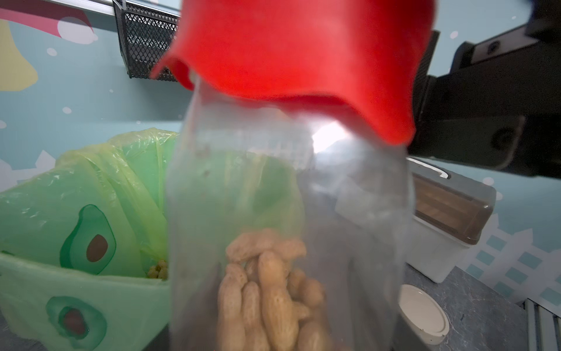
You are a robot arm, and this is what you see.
Input: Would the spot at pixel (x=121, y=309) be more than 4.3 centimeters from the camera in this shot? (Y/N)
Output: Y
Input: Given the spot at pixel (x=117, y=126) and the spot at pixel (x=157, y=307), return the one farther from the camera.
Output: The spot at pixel (x=117, y=126)
Input: So how far away from us is the spot at pixel (x=362, y=311) in this picture in cm?
Output: 6.2 centimeters
